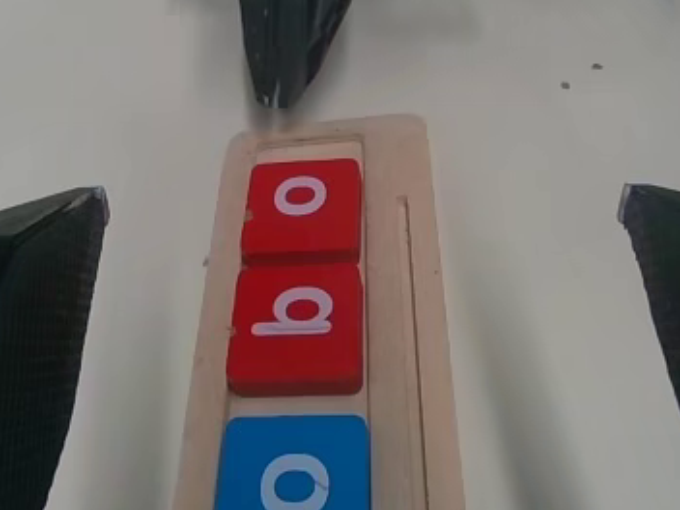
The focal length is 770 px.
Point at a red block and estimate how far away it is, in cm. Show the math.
Location: (296, 340)
Edge pixels: (232, 329), (362, 329)
Apparent size = 362 − 232 = 130 px
True size ≈ 2.9 cm
Depth = focal length × true size / apparent size = 770 × 2.9 / 130 = 17.2 cm
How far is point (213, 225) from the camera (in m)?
0.209
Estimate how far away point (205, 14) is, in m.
0.291
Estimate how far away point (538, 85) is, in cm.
24.2
